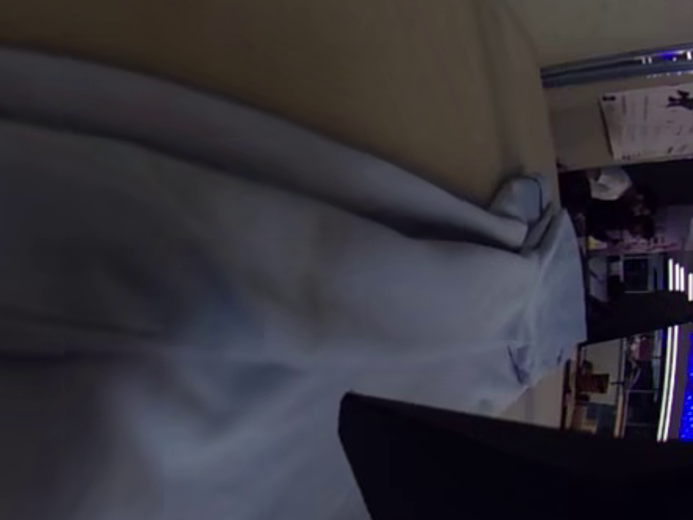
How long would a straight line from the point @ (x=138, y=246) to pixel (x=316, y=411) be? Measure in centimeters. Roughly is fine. Somewhere around 9 cm.
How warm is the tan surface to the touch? The photo can't show how warm the tan surface is.
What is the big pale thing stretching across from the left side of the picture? A piece of grey-blue fabric
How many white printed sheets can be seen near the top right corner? There is one white printed sheet there.
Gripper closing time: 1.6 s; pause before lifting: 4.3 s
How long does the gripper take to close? The gripper takes 1.6 s to close.
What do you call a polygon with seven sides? A heptagon
